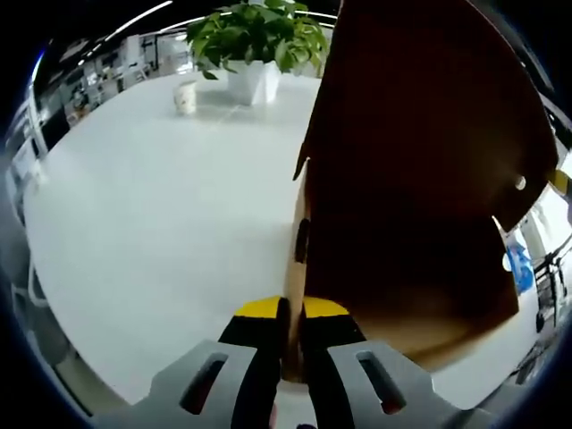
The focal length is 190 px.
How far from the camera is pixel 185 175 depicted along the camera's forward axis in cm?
24.7

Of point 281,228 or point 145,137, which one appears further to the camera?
point 145,137

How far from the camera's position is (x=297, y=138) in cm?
34.4

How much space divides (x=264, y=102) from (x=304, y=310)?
0.502 meters

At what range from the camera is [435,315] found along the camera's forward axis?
153 mm

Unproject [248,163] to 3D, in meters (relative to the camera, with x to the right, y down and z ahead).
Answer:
(-0.067, -0.077, 0.278)

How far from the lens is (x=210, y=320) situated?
14.1cm

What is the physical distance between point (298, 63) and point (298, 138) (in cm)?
18.7

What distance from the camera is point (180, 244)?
7.17 inches

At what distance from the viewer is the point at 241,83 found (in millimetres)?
381

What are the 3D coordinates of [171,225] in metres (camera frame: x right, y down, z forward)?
(-0.146, 0.015, 0.194)

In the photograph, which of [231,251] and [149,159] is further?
[149,159]

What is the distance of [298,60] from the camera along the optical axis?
312 millimetres

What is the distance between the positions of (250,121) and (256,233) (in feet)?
0.910

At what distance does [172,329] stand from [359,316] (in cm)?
17.8

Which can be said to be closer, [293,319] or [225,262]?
[293,319]

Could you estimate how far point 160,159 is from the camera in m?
0.265

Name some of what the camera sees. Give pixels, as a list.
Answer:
- cardboard lid (420, 179)
